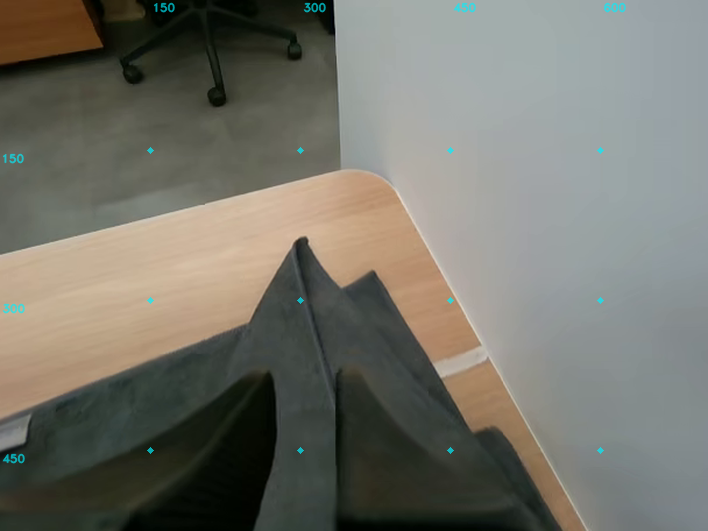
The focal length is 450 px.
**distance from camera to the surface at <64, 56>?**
Depth: 1.8 meters.

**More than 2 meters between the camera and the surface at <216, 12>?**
no

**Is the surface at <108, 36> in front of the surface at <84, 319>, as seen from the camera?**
no

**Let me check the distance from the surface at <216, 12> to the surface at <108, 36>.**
Estimated: 0.7 meters.

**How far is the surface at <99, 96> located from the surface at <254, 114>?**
Around 0.6 meters.

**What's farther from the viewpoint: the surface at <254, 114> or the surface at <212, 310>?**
I think the surface at <254, 114>.

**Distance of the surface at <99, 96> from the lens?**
The depth is 1.6 meters.

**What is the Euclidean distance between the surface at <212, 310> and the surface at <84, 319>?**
Close to 0.1 meters.

